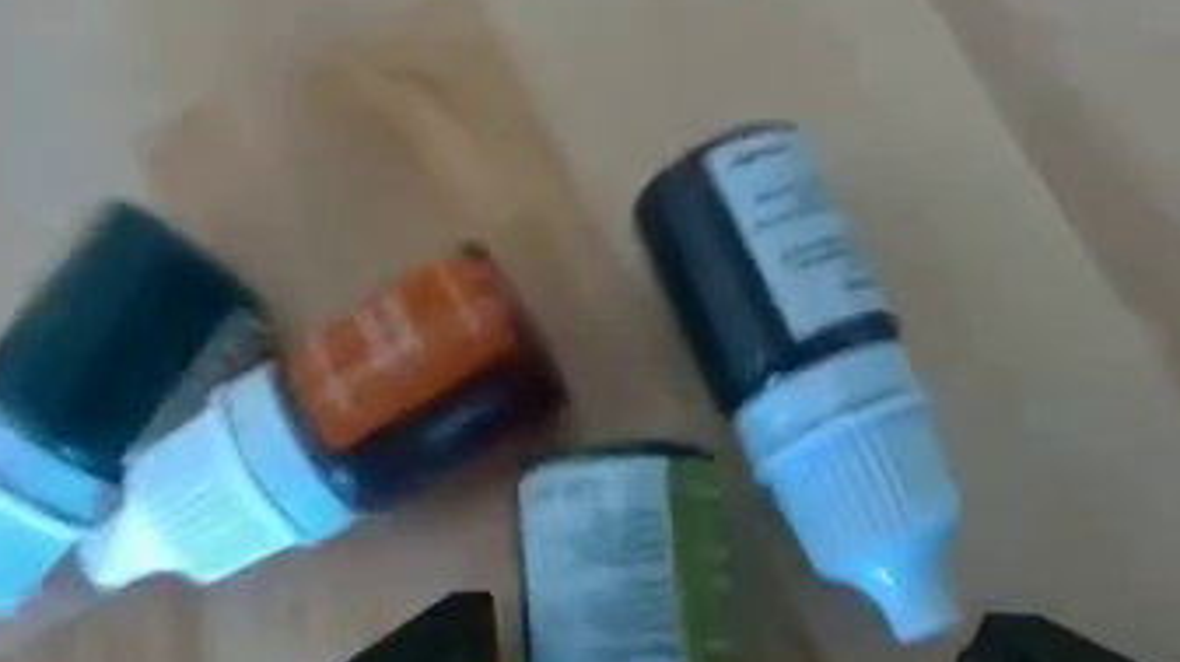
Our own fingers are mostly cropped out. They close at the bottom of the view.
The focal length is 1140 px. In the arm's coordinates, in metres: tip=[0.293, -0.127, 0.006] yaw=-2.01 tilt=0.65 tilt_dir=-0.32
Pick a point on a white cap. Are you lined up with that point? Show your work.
White cap: pixel (229, 495)
Going straight down, the gripper lands at: (745, 649)
Error right in the image ≈ -0.050 m
Error up in the image ≈ 0.014 m
Image right, in the arm's axes = (cos(yaw), sin(yaw)) = (cos(-2.01), sin(-2.01)) = (-0.425, -0.905)
Image up, in the arm's axes = (-sin(yaw), cos(yaw)) = (0.905, -0.425)
Move = error right × image right + error up × image up = -0.050 × (-0.425, -0.905) + 0.014 × (0.905, -0.425) = (0.034, 0.039) m
Target = tip + move = (0.293, -0.127) + (0.034, 0.039) = (0.327, -0.088) m
Length of the move = √(0.034² + 0.039²) = 0.052 m
Lined up (within 0.02 m)? 0.052 ≥ 0.02, so no
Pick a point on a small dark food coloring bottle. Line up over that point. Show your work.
Small dark food coloring bottle: pixel (625, 541)
Going straight down, the gripper lands at: (745, 649)
Error right in the image ≈ -0.011 m
Error up in the image ≈ 0.009 m
Image right, in the arm's axes = (cos(yaw), sin(yaw)) = (cos(-2.01), sin(-2.01)) = (-0.425, -0.905)
Image up, in the arm's axes = (-sin(yaw), cos(yaw)) = (0.905, -0.425)
Move = error right × image right + error up × image up = -0.011 × (-0.425, -0.905) + 0.009 × (0.905, -0.425) = (0.013, 0.006) m
Target = tip + move = (0.293, -0.127) + (0.013, 0.006) = (0.306, -0.121) m
Length of the move = √(0.013² + 0.006²) = 0.014 m
Lined up already (within 0.02 m)? 0.014 < 0.02, so yes
